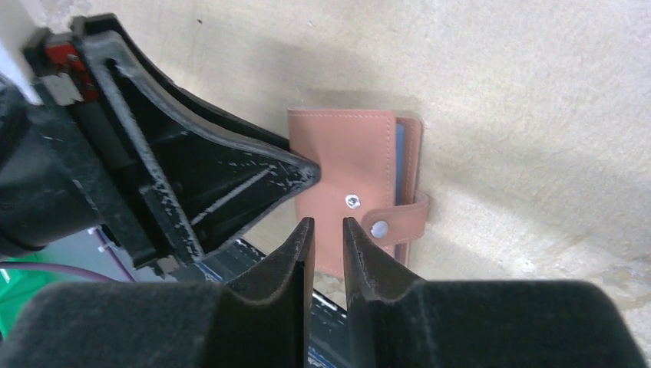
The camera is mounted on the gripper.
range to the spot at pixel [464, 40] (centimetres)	15.2
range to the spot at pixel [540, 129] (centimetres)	14.8
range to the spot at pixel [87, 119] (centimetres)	11.6
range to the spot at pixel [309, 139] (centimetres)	19.1
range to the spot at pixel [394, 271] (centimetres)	8.5
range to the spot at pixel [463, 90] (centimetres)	15.9
